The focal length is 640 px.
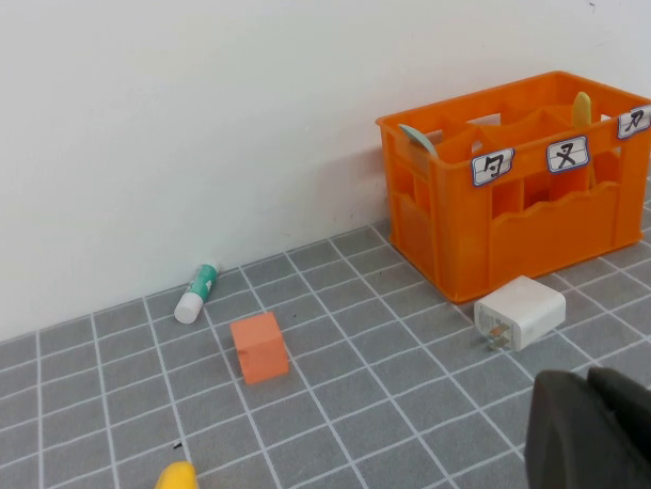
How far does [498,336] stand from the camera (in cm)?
50.3

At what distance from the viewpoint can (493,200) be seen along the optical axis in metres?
0.532

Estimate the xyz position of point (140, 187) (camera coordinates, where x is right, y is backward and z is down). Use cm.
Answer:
(-17.1, -59.8, -5.3)

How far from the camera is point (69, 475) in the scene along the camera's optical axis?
17.95 inches

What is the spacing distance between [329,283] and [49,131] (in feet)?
0.913

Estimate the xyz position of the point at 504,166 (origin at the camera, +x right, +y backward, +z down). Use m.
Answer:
(0.139, -0.503, -0.061)

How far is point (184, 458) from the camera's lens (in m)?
0.453

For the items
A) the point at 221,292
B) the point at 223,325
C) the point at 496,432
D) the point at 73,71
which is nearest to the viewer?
the point at 496,432

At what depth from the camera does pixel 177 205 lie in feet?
2.028

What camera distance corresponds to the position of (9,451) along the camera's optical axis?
0.486 metres

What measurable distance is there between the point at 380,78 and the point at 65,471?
1.437ft

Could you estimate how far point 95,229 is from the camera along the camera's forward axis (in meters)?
0.601

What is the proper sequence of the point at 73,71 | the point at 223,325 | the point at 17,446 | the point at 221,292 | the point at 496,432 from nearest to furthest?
the point at 496,432 → the point at 17,446 → the point at 73,71 → the point at 223,325 → the point at 221,292

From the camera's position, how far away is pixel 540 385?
107mm

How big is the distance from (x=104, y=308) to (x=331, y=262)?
0.229 m

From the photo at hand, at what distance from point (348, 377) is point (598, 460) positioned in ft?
1.398

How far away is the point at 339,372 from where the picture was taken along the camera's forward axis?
505 mm

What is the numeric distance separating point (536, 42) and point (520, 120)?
11.4cm

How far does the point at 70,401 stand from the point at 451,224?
0.339 metres

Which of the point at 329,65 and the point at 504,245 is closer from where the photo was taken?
the point at 504,245

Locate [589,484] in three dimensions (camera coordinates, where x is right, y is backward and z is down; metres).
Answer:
(0.031, -0.075, 0.028)

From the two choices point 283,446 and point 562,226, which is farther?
point 562,226

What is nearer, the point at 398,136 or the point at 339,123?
the point at 398,136
